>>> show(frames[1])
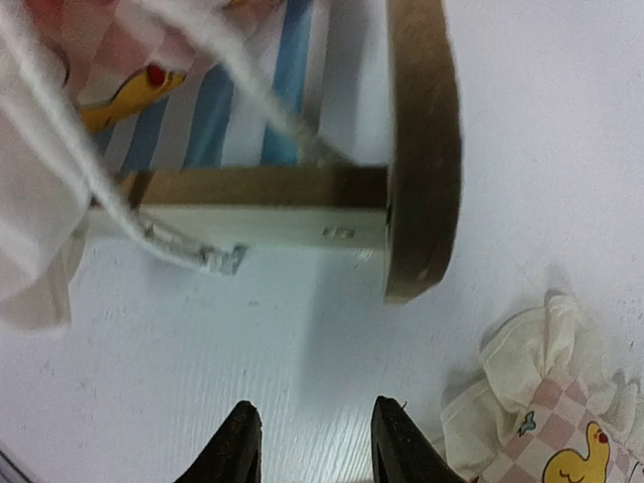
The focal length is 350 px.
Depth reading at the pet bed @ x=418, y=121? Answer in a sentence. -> Seen from the camera, the pet bed @ x=418, y=121 lies at a depth of 5.6 centimeters.
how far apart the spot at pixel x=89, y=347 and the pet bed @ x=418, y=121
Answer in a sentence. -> The direct distance between the spot at pixel x=89, y=347 and the pet bed @ x=418, y=121 works out to 28.4 centimeters.
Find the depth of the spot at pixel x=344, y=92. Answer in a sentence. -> The depth of the spot at pixel x=344, y=92 is 23.0 centimeters.
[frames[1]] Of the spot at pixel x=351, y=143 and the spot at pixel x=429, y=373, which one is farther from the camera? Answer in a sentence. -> Between the spot at pixel x=429, y=373 and the spot at pixel x=351, y=143, the greater distance from the camera belongs to the spot at pixel x=351, y=143.
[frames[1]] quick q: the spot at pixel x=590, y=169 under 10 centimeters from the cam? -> nope
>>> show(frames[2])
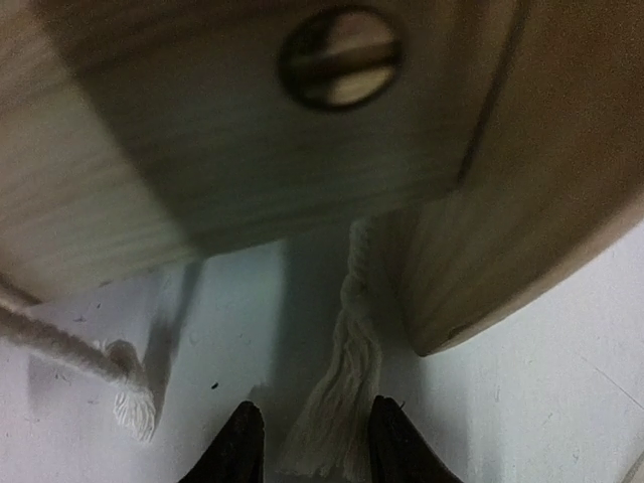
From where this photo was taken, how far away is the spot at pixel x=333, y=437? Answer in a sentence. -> Relative to the camera, the spot at pixel x=333, y=437 sits at a depth of 9.3 centimeters.
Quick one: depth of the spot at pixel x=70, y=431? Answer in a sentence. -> As far as I can tell, the spot at pixel x=70, y=431 is 9.9 centimeters from the camera.
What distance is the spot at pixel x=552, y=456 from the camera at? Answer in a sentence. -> The camera's distance to the spot at pixel x=552, y=456 comes out to 8.1 centimeters.
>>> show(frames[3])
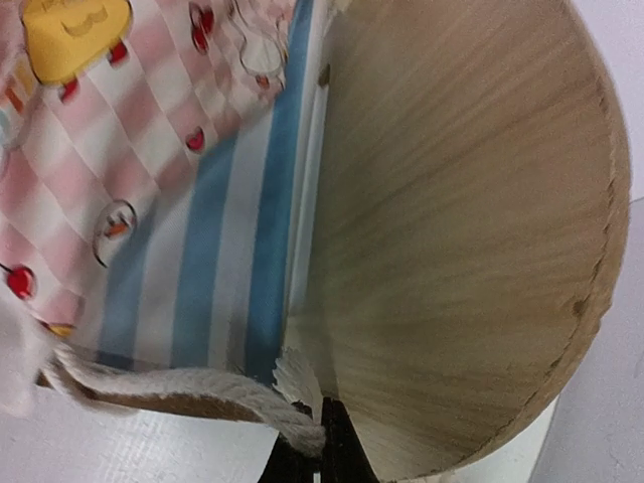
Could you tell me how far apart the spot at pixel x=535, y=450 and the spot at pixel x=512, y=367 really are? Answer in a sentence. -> Measured in 3D, the distance from the spot at pixel x=535, y=450 to the spot at pixel x=512, y=367 is 44.3 centimeters.
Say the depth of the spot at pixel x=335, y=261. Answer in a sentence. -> In this image, the depth of the spot at pixel x=335, y=261 is roughly 19.5 centimeters.
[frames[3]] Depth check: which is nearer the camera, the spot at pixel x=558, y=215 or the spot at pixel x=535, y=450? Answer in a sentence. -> Between the spot at pixel x=558, y=215 and the spot at pixel x=535, y=450, the one that comes first in depth is the spot at pixel x=558, y=215.
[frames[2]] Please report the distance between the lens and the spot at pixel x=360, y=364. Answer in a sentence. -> The estimated depth of the spot at pixel x=360, y=364 from the camera is 10.4 centimeters.
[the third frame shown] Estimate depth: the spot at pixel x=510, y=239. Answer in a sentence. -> The picture puts the spot at pixel x=510, y=239 at a depth of 8.1 centimeters.
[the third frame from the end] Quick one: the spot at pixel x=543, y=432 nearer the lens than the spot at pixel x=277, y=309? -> yep
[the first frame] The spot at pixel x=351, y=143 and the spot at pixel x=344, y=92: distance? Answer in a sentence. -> The direct distance between the spot at pixel x=351, y=143 and the spot at pixel x=344, y=92 works out to 4.3 centimeters.
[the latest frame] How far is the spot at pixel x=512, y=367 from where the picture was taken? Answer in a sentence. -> The range from the camera to the spot at pixel x=512, y=367 is 7.3 centimeters.
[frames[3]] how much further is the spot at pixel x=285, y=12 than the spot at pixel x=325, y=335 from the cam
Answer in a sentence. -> The front-to-back separation from the spot at pixel x=325, y=335 back to the spot at pixel x=285, y=12 is 3.7 centimeters.
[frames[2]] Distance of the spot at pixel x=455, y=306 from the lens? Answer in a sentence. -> The distance from the camera to the spot at pixel x=455, y=306 is 6.9 centimeters.
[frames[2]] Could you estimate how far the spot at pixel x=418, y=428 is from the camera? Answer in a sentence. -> Along the camera's viewing axis, the spot at pixel x=418, y=428 is 9.3 centimeters out.
